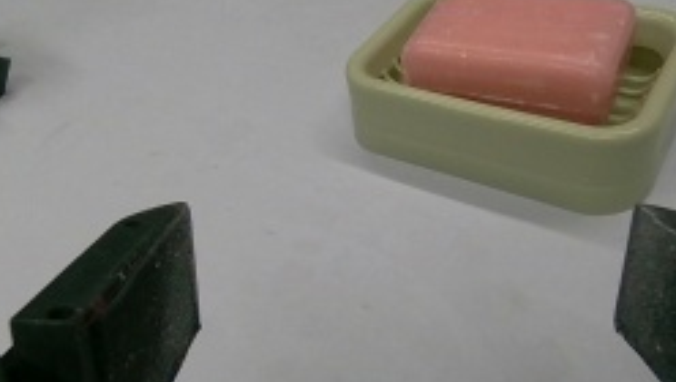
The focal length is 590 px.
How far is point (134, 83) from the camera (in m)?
0.33
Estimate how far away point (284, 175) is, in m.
0.25
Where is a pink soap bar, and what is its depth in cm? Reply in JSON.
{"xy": [521, 50], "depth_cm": 20.5}
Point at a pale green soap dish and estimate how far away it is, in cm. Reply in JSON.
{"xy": [581, 167], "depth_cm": 19.6}
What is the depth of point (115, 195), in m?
0.26
